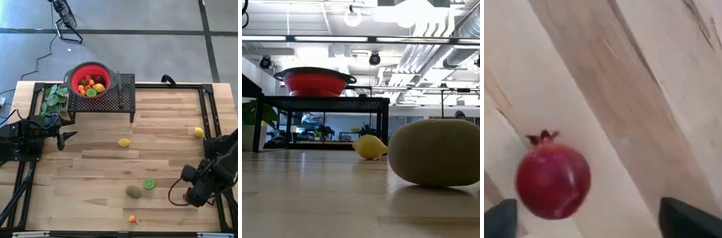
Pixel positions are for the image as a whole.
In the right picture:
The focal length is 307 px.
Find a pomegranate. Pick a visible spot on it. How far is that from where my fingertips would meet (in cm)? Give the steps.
Where the fingertips would meet: pixel (595, 208), depth ≈ 10.9 cm
Pomegranate: pixel (553, 180), depth ≈ 17.7 cm
Ahead = object depth - fingertip depth = 17.7 - 10.9 = 6.8 cm
Right of the fingertips ≈ -1.8 cm
Down from the fingertips ≈ -0.5 cm
Distance = √(ahead² + right² + down²) = √(6.8² + (-1.8)² + (-0.5)²) = 7.1 cm
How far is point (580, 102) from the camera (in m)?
0.21
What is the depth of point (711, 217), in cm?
8.8
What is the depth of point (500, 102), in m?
0.21
